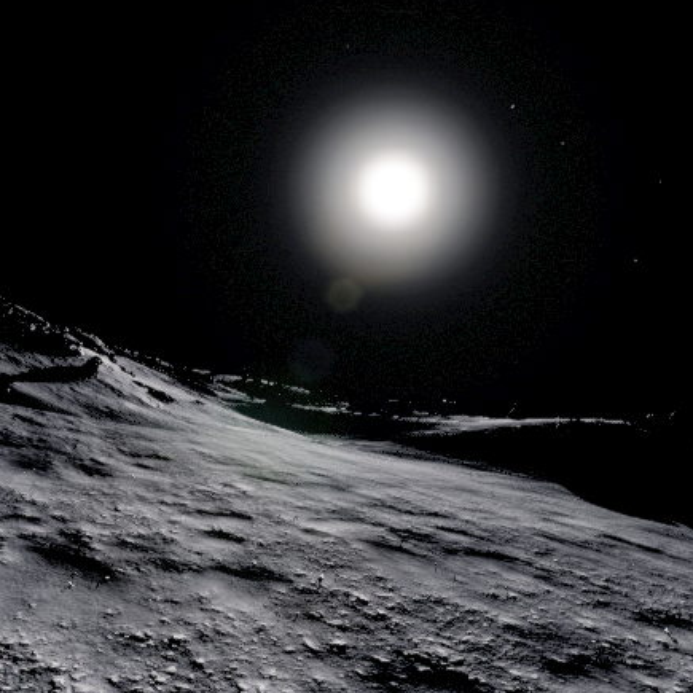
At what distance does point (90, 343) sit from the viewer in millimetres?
30087

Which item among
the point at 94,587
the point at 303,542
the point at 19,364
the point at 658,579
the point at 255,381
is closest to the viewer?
the point at 94,587

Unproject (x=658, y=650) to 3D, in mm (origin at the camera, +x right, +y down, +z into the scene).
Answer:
(3216, 3158, 5540)

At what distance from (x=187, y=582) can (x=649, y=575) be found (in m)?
7.33

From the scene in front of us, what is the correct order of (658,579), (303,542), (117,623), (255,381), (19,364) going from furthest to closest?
(255,381) > (19,364) > (658,579) > (303,542) > (117,623)

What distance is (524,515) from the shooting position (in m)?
11.4

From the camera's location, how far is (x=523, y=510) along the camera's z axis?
1201 cm

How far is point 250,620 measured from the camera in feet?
14.7

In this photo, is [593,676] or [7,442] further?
[7,442]

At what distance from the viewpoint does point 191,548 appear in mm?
5855

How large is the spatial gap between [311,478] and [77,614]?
7.68 m

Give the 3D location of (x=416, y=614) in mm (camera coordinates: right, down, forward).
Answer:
(690, 2707, 5290)

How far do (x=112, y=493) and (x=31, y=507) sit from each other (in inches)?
56.6

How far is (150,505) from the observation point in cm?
727

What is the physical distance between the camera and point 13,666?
3264 millimetres

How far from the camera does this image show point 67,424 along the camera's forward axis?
1252 centimetres

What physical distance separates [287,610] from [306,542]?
6.73 ft

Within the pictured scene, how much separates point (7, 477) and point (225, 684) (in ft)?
18.6

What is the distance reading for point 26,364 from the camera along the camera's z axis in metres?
17.1

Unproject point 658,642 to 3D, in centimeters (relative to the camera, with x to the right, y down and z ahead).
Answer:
(334, 319, 575)

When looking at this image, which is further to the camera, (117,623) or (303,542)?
(303,542)

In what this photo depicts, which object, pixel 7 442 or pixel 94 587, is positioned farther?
pixel 7 442

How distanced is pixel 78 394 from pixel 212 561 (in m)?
13.0
